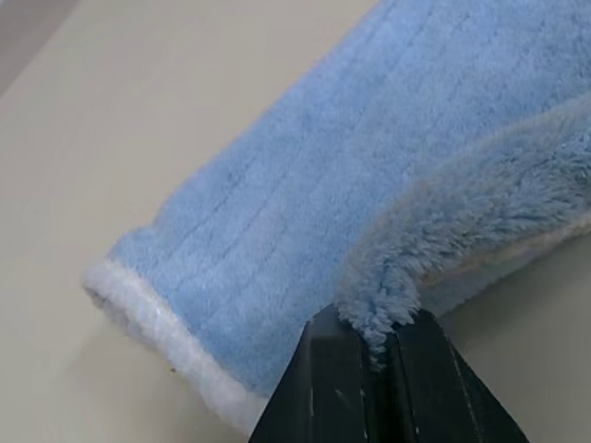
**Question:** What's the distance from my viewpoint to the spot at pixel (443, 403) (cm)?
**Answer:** 6.6 cm.

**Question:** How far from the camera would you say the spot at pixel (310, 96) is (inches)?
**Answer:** 6.6 in.

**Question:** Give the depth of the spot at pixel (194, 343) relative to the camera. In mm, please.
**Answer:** 130 mm.

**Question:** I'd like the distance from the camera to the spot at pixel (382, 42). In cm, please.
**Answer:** 16.9 cm.

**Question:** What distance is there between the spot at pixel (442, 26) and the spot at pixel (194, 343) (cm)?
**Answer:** 10.9 cm.

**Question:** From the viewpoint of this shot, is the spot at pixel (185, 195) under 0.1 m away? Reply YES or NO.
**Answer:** NO.

